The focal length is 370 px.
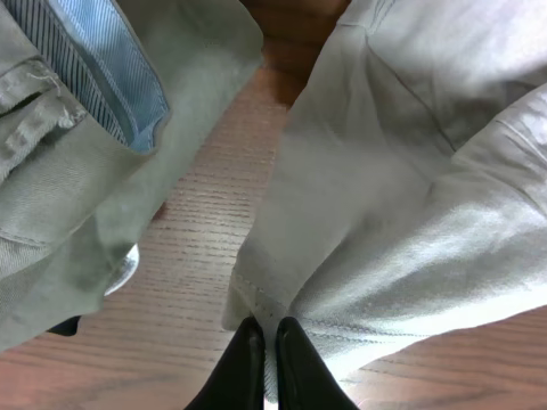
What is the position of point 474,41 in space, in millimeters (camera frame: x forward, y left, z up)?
(181, -99, 80)

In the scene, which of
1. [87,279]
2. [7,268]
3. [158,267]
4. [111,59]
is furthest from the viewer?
[158,267]

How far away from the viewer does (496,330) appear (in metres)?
0.235

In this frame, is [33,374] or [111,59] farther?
[33,374]

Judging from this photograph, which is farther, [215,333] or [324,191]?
[215,333]

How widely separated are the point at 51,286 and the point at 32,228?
0.245ft

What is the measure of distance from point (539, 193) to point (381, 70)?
11.2 cm

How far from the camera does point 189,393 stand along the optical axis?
0.254 metres

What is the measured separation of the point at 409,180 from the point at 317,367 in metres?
0.157

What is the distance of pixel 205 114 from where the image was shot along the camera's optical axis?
166mm

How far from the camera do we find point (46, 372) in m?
0.251

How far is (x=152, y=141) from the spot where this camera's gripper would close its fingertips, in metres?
0.059

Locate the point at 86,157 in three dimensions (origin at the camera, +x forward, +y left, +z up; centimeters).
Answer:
(8.6, 4.4, 1.1)

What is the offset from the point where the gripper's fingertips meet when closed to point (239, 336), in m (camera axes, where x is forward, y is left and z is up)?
(-0.015, 0.006, 0.005)

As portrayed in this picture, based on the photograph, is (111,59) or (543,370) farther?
(543,370)

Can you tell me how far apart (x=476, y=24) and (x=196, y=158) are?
0.157 metres

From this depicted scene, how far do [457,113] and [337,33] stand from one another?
0.075m

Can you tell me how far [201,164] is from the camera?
0.682ft

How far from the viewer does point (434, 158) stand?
200 mm

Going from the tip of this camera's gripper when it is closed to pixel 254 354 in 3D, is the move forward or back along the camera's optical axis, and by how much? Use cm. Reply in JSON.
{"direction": "back", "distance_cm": 2.3}

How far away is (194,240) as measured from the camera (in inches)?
8.71

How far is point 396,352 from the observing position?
9.47 inches

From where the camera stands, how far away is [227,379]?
62 mm

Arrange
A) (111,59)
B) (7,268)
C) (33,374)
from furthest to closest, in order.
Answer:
1. (33,374)
2. (111,59)
3. (7,268)

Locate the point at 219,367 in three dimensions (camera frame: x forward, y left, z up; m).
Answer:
(0.067, 0.010, -0.029)

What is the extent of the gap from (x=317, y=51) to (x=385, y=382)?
0.213 metres

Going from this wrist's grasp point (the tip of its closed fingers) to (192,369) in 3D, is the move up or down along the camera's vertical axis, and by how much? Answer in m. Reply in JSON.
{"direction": "down", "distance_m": 0.077}
